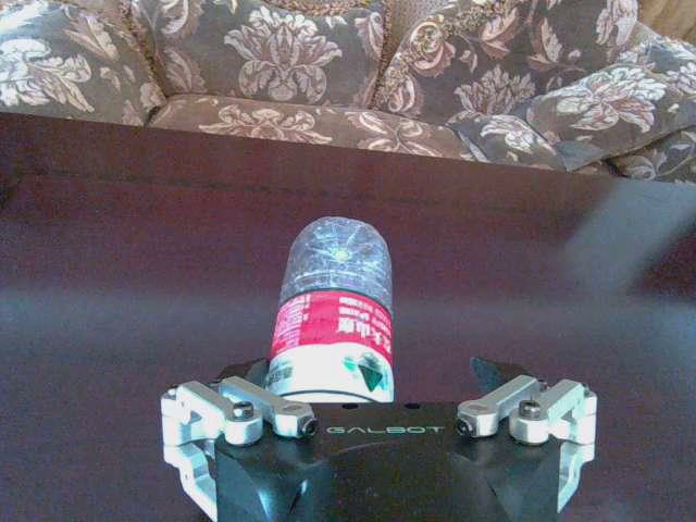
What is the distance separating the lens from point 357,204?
0.362 m

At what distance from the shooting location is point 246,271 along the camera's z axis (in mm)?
294

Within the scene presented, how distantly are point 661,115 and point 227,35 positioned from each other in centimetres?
112.7

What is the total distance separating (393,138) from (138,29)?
0.712 metres

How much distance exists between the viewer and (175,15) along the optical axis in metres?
1.066

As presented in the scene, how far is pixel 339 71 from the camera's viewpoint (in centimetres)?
123.9

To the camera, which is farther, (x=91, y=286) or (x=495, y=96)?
(x=495, y=96)

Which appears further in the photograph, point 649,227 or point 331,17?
point 331,17

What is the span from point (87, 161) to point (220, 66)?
3.092ft

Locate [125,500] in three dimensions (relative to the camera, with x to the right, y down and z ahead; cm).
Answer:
(-10.3, 10.8, 19.5)

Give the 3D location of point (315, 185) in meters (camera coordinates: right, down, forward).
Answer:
(-0.029, -0.070, 0.370)

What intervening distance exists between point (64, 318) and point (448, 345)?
235mm

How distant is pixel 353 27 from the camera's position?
3.997ft

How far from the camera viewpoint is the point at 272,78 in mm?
1199

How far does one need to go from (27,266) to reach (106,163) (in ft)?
0.361

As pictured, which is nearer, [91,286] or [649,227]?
[91,286]

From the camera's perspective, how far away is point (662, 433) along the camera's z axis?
0.272 metres

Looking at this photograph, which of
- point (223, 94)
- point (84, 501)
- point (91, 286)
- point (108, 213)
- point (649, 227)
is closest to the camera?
point (84, 501)

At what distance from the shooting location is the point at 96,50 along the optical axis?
937 millimetres

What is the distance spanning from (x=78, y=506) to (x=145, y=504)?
0.028m

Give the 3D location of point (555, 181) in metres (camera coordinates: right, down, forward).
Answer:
(0.218, -0.090, 0.451)

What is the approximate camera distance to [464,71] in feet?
4.106

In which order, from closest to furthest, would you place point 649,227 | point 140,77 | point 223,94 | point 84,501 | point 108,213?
1. point 84,501
2. point 108,213
3. point 649,227
4. point 140,77
5. point 223,94
